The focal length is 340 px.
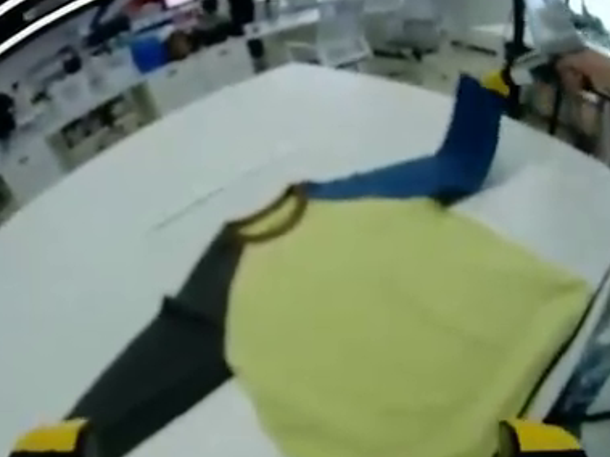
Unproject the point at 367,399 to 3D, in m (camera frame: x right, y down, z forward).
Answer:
(0.058, 0.153, 0.277)

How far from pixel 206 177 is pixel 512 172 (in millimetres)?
558

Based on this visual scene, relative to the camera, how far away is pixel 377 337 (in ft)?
1.070

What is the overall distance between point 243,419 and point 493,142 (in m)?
0.505

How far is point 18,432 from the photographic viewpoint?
27.6cm

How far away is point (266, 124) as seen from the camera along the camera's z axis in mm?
784

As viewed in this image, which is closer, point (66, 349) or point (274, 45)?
point (66, 349)

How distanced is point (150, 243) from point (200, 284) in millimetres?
159

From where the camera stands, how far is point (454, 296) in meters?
0.344

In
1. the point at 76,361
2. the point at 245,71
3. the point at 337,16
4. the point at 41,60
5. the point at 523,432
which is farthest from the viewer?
the point at 41,60

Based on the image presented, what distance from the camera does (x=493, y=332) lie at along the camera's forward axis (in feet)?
0.992

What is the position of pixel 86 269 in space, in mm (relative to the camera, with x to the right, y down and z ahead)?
(-378, 58, 502)

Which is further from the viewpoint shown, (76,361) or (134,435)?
(76,361)

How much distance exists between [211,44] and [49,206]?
79.60 inches

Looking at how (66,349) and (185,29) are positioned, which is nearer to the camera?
(66,349)

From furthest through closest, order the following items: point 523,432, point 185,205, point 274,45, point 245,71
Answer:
point 274,45 > point 245,71 > point 185,205 > point 523,432

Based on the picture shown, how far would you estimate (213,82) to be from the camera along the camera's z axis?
7.538 ft

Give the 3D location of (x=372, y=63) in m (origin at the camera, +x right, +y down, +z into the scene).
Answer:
(0.798, -1.986, 3.690)

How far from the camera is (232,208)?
1.781ft

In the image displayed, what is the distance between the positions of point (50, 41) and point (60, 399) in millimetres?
6655

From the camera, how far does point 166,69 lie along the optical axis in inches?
81.16

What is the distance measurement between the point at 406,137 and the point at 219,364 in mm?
528

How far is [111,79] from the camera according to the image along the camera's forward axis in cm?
195.9
